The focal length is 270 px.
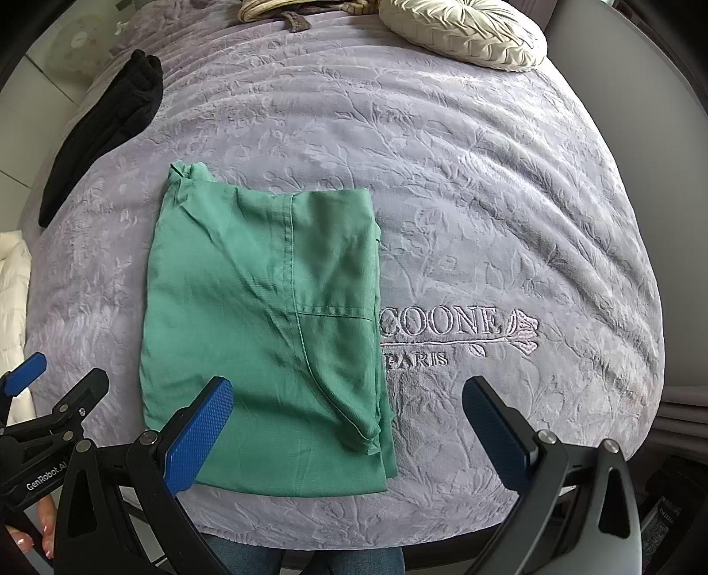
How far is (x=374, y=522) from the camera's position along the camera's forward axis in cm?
19.7

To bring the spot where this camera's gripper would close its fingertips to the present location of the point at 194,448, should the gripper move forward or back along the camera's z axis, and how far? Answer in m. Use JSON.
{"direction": "back", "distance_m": 0.058}

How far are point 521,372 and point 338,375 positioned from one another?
187 mm

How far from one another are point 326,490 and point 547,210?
398 mm

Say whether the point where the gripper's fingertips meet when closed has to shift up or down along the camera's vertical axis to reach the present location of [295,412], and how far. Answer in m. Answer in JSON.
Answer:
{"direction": "down", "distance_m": 0.059}

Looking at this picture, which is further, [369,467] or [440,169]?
[440,169]

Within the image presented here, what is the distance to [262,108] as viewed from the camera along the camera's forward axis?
298 mm

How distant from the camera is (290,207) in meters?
0.242

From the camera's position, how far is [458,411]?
0.740 ft

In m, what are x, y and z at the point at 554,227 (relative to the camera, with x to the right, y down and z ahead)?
(0.262, -0.090, 0.259)

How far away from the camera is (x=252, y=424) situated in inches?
8.21

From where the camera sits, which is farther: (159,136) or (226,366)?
(159,136)

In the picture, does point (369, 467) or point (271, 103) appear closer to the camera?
point (369, 467)

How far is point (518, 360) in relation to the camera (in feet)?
0.760

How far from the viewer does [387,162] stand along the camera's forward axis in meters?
0.283

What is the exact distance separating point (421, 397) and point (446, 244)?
156 mm

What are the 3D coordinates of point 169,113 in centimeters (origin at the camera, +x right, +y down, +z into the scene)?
(-31.4, -32.6, 31.4)

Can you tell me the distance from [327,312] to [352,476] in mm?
144

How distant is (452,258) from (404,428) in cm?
17.6

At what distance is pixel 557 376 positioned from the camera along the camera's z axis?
0.730 ft

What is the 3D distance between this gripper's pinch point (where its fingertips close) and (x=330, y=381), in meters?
0.088

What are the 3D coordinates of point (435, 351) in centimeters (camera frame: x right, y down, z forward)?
(8.3, 5.0, 24.4)

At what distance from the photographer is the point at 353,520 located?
0.652 ft

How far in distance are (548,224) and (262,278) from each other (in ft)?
1.108

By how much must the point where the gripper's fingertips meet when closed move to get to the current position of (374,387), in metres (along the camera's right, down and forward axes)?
(0.021, 0.036, 0.084)
